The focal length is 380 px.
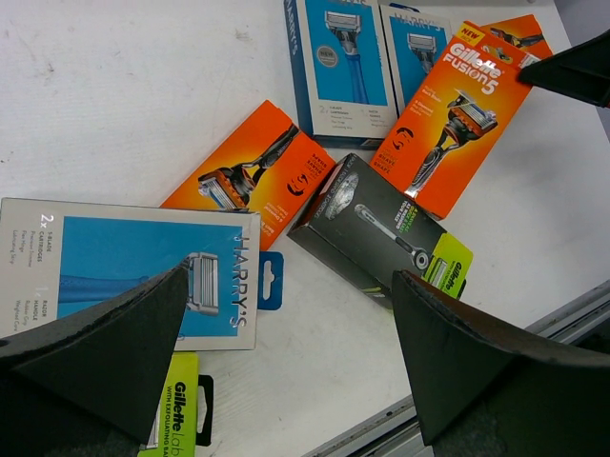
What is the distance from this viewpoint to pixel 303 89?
0.406 meters

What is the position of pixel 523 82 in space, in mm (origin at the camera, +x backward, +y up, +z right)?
(-388, 158, 231)

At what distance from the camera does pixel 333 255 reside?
1.210 ft

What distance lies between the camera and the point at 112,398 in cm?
9.1

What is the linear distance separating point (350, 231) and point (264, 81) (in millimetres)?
199

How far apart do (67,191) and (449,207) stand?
37.0cm

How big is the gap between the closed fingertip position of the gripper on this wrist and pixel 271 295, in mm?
177

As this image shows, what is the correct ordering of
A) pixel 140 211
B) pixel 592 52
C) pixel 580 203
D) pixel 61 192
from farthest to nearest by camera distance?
pixel 580 203 → pixel 592 52 → pixel 61 192 → pixel 140 211

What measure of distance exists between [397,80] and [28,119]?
384 mm

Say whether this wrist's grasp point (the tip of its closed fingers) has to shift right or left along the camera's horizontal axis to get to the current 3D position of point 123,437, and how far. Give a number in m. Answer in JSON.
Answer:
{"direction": "left", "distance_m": 0.042}

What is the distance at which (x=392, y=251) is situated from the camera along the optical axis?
37.3 centimetres

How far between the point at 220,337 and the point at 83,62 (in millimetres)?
286

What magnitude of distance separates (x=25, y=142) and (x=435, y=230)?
1.299ft

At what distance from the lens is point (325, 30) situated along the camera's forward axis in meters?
0.420

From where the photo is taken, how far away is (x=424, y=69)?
468 millimetres

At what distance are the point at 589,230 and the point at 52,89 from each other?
738 millimetres

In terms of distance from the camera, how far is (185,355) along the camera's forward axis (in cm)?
28.7

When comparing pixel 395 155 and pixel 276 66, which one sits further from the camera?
pixel 276 66

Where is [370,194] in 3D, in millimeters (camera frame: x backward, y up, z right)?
(-376, 38, 67)

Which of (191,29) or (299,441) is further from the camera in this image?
(191,29)

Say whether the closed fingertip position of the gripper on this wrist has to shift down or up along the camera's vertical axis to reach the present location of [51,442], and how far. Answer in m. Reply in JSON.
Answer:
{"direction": "down", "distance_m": 0.023}

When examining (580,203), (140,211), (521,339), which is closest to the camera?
(521,339)

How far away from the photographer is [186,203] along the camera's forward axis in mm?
337

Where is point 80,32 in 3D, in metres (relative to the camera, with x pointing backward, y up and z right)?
(-0.352, 0.191, -0.212)

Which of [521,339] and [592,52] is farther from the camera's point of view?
[592,52]

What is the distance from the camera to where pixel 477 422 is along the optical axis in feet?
0.258

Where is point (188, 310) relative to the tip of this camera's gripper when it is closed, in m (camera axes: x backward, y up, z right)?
(-0.145, -0.044, -0.086)
